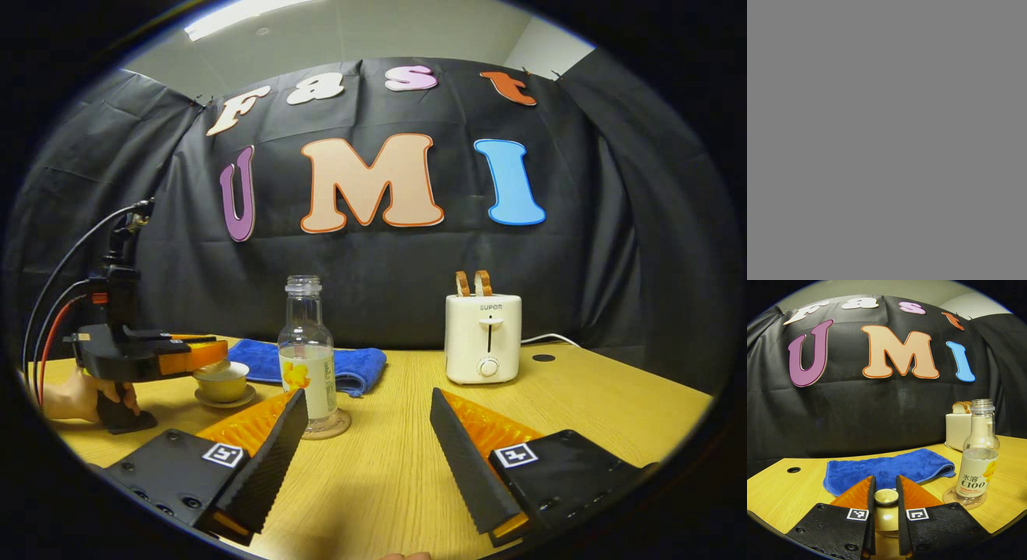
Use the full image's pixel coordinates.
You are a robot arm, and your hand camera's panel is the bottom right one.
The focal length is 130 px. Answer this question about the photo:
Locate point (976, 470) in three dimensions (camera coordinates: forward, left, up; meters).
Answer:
(0.123, -0.121, -0.077)

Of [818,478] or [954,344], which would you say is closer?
[818,478]

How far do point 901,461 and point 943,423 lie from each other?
1.081 feet

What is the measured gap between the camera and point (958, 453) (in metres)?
0.39

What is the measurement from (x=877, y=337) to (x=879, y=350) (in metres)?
0.08

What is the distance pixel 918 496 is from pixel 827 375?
50.0cm

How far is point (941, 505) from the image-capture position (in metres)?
0.07

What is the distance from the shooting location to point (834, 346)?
406 millimetres

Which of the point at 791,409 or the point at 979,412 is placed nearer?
the point at 979,412

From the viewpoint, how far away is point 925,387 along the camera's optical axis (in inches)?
19.83

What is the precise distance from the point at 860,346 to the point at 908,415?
1.306ft

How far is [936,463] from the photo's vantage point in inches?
10.49

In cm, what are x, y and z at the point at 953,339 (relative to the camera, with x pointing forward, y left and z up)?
(53.8, -41.2, 57.5)

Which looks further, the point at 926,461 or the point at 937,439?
the point at 937,439

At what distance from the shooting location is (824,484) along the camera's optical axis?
225 mm

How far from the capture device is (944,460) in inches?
10.75

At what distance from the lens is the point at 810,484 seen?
9.14 inches

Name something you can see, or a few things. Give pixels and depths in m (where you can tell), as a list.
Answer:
- white toaster (958,429): 0.417 m
- wooden table (781,492)
- water bottle (977,455)
- round coaster (949,496): 0.167 m
- teacup lid (885,496)
- folded blue towel (888,470): 0.270 m
